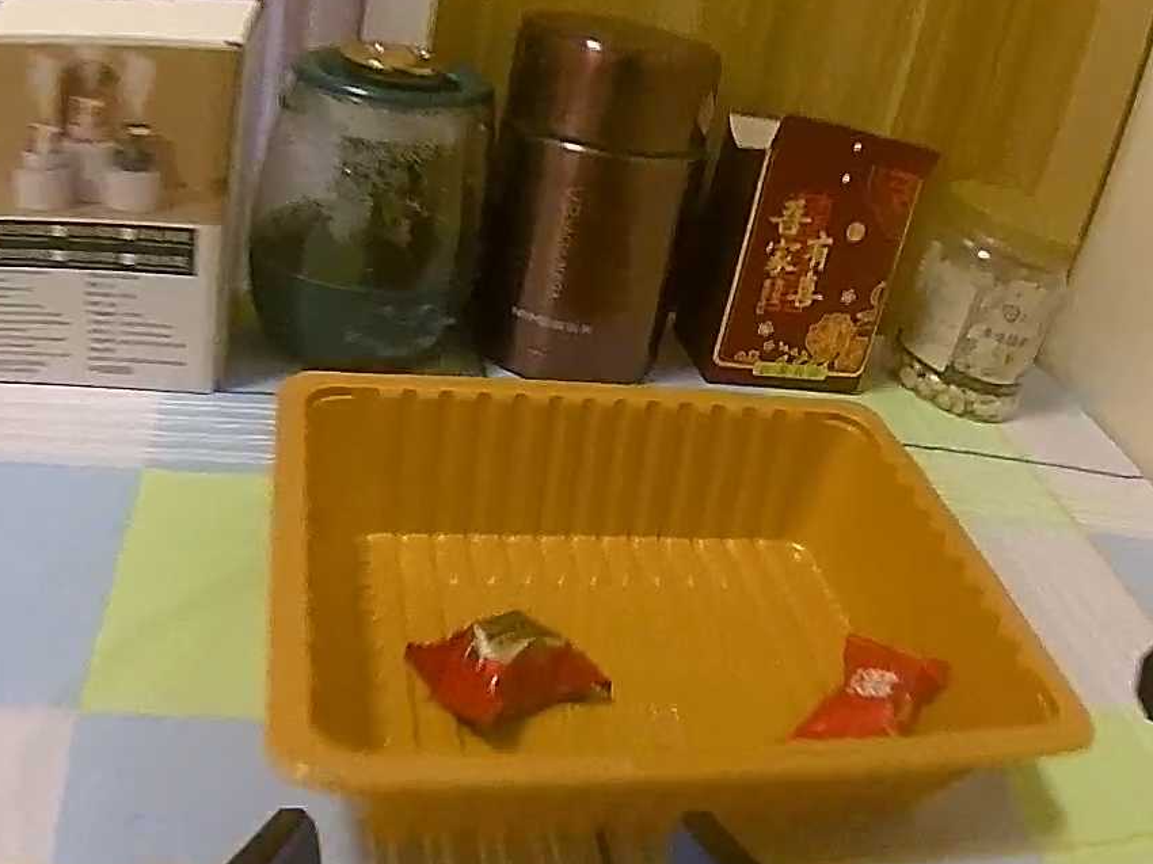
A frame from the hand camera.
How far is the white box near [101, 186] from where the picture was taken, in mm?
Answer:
It's 413 millimetres away.
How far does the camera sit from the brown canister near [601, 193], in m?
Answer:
Its depth is about 0.489 metres.
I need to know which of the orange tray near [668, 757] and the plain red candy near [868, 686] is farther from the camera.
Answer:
Looks like the plain red candy.
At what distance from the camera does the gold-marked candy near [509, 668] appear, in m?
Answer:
Depth: 0.336 metres.
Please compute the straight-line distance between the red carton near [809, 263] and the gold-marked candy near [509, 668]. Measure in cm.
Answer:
It's about 33.7 centimetres.
